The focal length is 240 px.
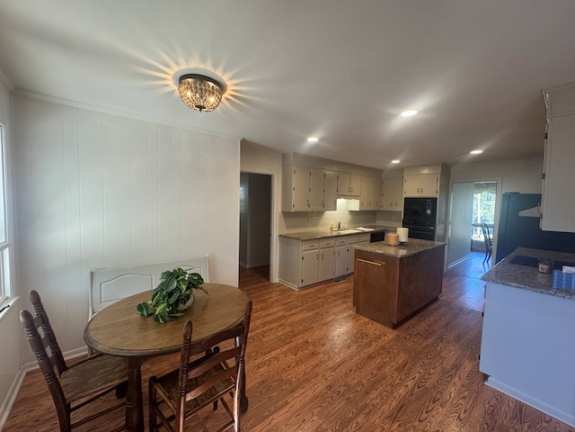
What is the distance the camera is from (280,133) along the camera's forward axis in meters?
3.08

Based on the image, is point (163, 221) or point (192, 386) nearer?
point (192, 386)

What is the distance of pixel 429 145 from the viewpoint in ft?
11.7

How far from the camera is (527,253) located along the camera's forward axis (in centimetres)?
331

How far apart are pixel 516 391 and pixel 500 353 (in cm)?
28

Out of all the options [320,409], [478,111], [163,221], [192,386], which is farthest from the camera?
[163,221]

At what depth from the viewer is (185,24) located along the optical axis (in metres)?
1.18

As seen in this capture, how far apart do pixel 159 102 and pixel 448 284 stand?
5486 mm

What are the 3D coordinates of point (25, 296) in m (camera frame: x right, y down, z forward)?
(-2.29, 0.70, 2.09)

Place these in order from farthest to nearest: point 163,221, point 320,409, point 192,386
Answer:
1. point 163,221
2. point 320,409
3. point 192,386

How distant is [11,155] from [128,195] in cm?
86

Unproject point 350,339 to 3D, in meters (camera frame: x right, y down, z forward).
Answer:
(0.72, 1.40, 2.70)

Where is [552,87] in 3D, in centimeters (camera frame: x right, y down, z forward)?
(193, -93, 174)

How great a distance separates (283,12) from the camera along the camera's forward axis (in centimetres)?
110

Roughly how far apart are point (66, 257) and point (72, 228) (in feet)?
0.93

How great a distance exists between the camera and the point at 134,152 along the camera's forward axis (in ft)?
8.32

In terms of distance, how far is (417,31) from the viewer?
1.20 metres

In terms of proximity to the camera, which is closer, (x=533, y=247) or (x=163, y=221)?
(x=163, y=221)

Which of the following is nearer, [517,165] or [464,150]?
[464,150]

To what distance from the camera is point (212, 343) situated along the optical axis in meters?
1.15

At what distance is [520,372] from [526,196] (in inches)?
141

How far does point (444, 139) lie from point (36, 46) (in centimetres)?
404

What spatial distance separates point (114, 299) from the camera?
7.93 feet
